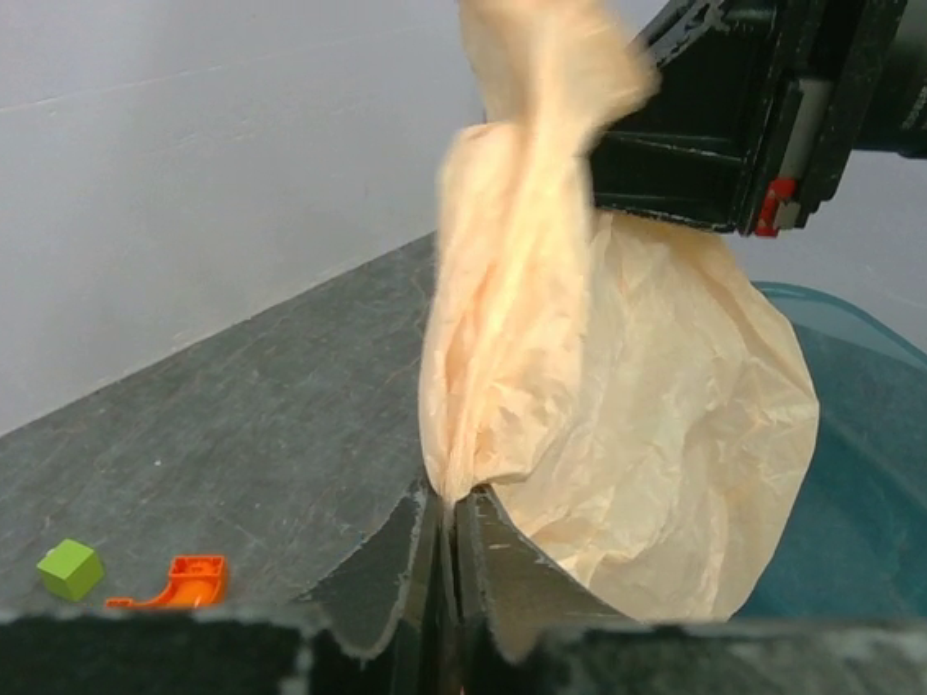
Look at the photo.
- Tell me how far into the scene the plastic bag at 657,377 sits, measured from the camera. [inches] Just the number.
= 9
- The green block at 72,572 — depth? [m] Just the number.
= 0.43
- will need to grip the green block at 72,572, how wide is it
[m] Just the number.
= 0.03
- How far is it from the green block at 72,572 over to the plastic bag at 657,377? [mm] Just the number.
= 385
